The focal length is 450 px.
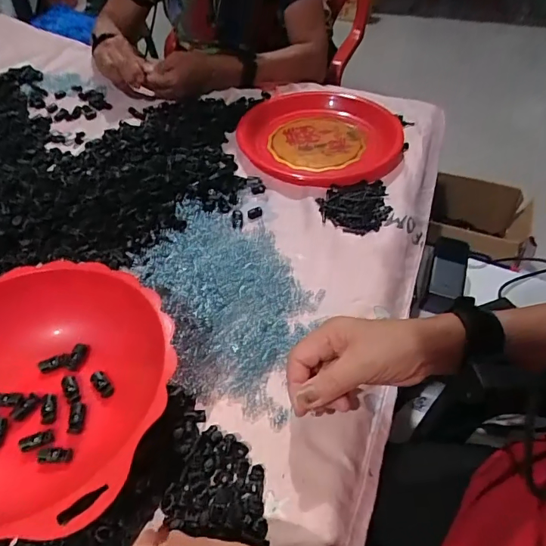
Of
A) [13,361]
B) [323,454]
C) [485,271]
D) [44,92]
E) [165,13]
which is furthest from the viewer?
[165,13]

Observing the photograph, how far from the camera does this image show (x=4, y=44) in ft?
3.307

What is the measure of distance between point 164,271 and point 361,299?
0.755 ft

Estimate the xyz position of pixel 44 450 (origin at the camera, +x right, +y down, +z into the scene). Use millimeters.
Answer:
(-198, 154, 388)

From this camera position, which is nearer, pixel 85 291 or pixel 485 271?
pixel 85 291

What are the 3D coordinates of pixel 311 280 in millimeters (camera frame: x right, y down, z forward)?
(47, 9, 535)

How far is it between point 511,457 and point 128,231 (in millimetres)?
500

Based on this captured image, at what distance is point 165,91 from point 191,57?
0.080 meters

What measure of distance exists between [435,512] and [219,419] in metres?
0.221

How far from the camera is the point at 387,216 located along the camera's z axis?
61.2 centimetres

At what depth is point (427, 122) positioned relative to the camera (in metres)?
0.808

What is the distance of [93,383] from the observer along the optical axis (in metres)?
0.433

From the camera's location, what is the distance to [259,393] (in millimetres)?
436

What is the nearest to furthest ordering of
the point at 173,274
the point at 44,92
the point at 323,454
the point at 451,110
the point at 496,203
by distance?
the point at 323,454
the point at 173,274
the point at 44,92
the point at 496,203
the point at 451,110

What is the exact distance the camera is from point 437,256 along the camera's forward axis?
0.728 metres

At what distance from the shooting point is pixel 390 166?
0.681 m

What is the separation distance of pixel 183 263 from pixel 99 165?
27.0 cm

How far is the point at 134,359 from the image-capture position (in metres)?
0.448

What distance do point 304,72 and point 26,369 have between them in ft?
2.616

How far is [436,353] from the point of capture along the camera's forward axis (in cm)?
37.3

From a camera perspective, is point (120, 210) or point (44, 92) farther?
point (44, 92)

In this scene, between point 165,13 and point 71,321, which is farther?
point 165,13

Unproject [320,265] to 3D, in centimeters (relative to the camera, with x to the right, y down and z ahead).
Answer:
(5.8, -1.0, 55.3)
